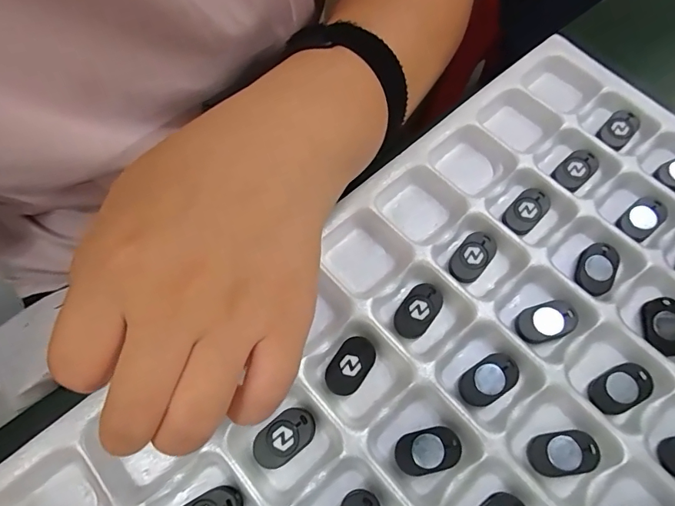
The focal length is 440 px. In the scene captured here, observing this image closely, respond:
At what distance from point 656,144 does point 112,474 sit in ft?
1.145

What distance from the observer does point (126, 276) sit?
138mm

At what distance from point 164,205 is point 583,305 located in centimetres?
20.1

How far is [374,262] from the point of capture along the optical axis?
24.4 cm

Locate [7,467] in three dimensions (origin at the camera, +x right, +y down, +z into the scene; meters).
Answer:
(-0.136, 0.089, 0.182)

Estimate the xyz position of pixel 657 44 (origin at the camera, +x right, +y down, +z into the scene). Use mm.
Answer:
(307, -199, 423)

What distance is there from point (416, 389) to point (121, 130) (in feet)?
0.649

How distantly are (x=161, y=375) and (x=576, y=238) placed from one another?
22.5 cm

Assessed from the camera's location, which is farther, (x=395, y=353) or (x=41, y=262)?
(x=41, y=262)

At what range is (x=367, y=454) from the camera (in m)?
0.191

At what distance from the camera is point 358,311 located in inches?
8.60

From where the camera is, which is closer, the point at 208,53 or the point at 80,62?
the point at 80,62

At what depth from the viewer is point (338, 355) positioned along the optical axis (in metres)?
0.212

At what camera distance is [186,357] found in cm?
14.2

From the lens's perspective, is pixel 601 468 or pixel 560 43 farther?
pixel 560 43

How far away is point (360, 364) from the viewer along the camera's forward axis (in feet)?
0.686

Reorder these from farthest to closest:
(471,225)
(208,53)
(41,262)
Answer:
(41,262) > (471,225) > (208,53)

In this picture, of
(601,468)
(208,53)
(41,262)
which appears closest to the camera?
(601,468)

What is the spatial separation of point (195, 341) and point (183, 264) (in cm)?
2.5

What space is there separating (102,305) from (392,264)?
5.71 inches

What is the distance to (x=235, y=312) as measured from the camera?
0.149 metres

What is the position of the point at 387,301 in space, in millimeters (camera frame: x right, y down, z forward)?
(26, 25, 229)

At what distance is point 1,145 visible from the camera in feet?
0.651
